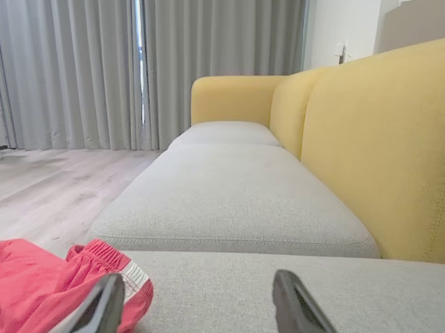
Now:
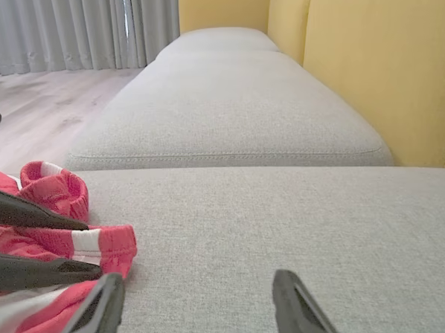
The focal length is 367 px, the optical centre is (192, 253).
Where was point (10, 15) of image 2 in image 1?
[40, 100]
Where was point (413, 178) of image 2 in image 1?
[390, 271]
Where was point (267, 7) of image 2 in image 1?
[269, 106]
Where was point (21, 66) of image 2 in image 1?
[44, 143]
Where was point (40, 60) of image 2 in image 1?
[62, 139]
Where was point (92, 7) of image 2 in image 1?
[114, 97]
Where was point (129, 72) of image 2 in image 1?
[143, 154]
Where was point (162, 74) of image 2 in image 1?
[175, 164]
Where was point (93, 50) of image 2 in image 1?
[111, 133]
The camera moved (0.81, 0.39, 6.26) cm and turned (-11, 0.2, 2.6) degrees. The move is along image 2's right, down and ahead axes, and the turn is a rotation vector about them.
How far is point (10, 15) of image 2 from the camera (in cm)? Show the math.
Same point in image 1: (40, 100)
Lens distortion: too large to triangulate
Depth by eye ~ 325.6 cm
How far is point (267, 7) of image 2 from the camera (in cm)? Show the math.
Same point in image 1: (269, 106)
Lens distortion: small
Corrected for the turn = (269, 106) rotated by (11, -0.2, -2.6) degrees = (267, 13)
Parallax in y = 13 - 7 = 6 px, too small to triangulate
Depth by eye ~ 233.4 cm
